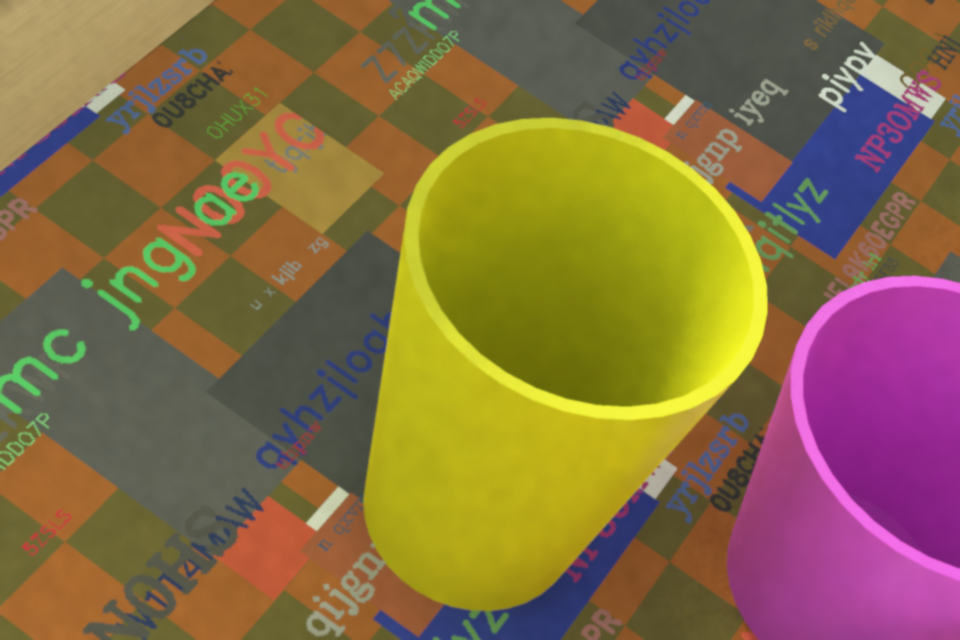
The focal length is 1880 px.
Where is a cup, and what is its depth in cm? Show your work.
Location: (565, 313)
Opposite edges: (402, 245), (654, 470)
Apparent size = sqrt((654 - 402)^2 + (470 - 245)^2) = 338 px
Real size ≈ 7.6 cm
Depth = focal length * real size / apparent size = 1880 * 7.6 / 338 = 42.3 cm
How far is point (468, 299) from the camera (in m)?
0.460
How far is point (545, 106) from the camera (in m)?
0.580
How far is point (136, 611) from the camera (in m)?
0.449
